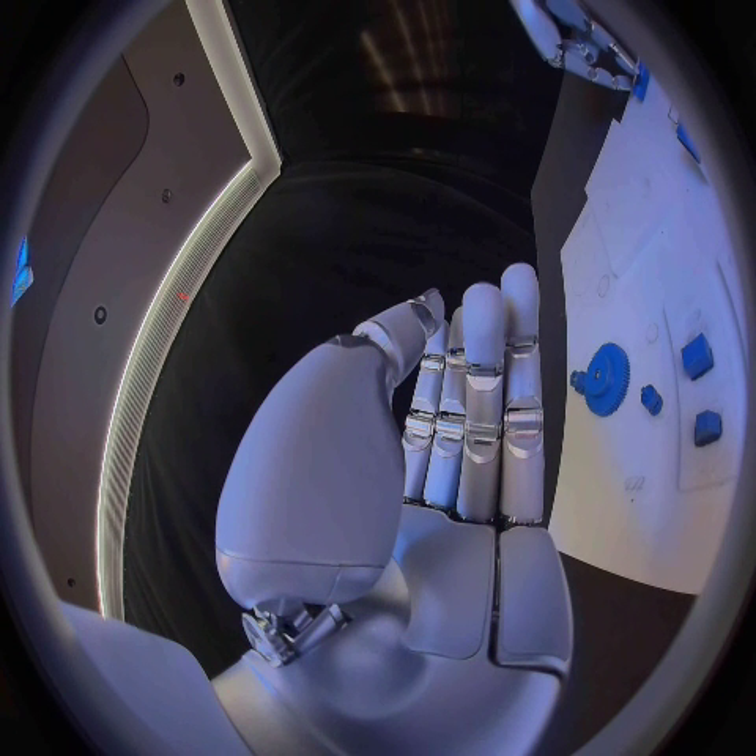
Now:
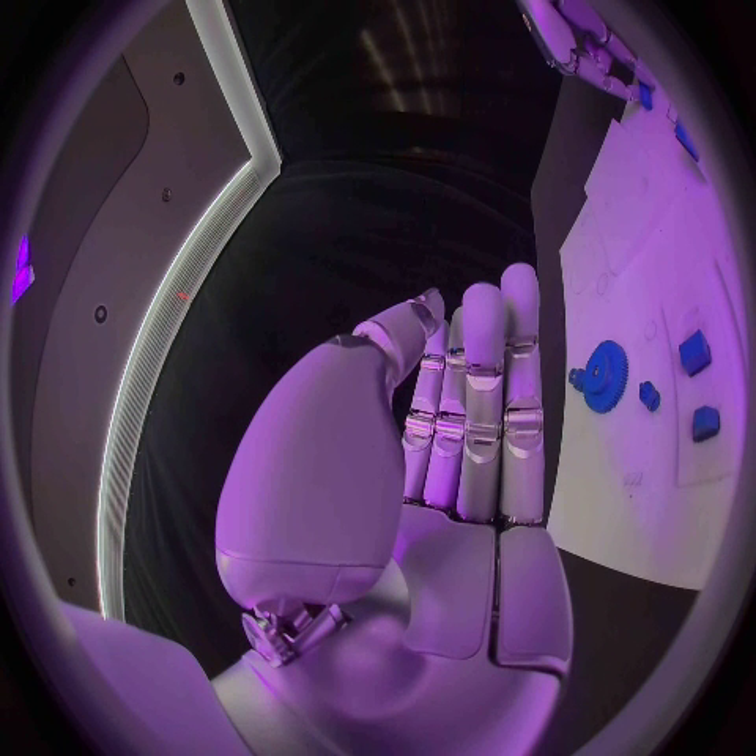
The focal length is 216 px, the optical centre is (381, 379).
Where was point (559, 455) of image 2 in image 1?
[560, 457]
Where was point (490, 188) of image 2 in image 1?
[490, 189]
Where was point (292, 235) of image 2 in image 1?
[292, 236]
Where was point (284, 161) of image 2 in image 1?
[284, 162]
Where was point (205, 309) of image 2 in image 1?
[205, 310]
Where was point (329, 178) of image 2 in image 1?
[330, 179]
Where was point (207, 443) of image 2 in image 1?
[207, 444]
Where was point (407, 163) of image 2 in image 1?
[407, 163]
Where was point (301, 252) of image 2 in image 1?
[301, 253]
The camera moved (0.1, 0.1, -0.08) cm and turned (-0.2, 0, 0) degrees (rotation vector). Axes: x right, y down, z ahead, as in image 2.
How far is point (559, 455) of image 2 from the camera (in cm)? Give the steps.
Match in image 1: (560, 457)
Lens distortion: too large to triangulate
Depth by eye ≈ 22.5 cm
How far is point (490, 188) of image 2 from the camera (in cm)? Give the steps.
Match in image 1: (490, 189)
Lens distortion: too large to triangulate
Depth by eye ≈ 75.9 cm
